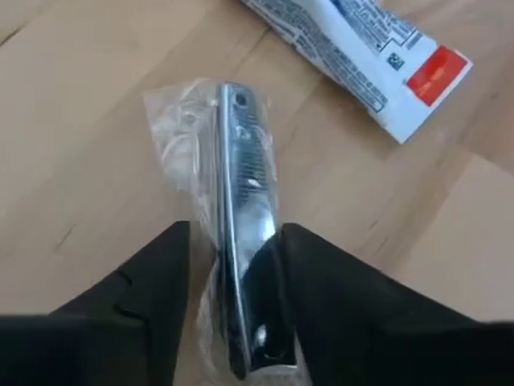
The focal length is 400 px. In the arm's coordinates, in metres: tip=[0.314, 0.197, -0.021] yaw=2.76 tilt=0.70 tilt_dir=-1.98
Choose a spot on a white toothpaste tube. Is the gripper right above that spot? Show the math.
White toothpaste tube: at (343, 28)
Going straight down, the gripper lands at: (244, 237)
Error right in the image ≈ 0.026 m
Error up in the image ≈ 0.055 m
Image right, in the arm's axes = (cos(yaw), sin(yaw)) = (cos(2.76), sin(2.76)) = (-0.928, 0.372)
Image up, in the arm's axes = (-sin(yaw), cos(yaw)) = (-0.372, -0.928)
Move = error right · image right + error up · image up = 0.026 · (-0.928, 0.372) + 0.055 · (-0.372, -0.928) = (-0.045, -0.041) m
Goal = tip + move = (0.314, 0.197) + (-0.045, -0.041) = (0.269, 0.156) m
Length of the move = √((-0.045)² + (-0.041)²) = 0.061 m
Lined up (within 0.02 m)? 0.061 ≥ 0.02, so no
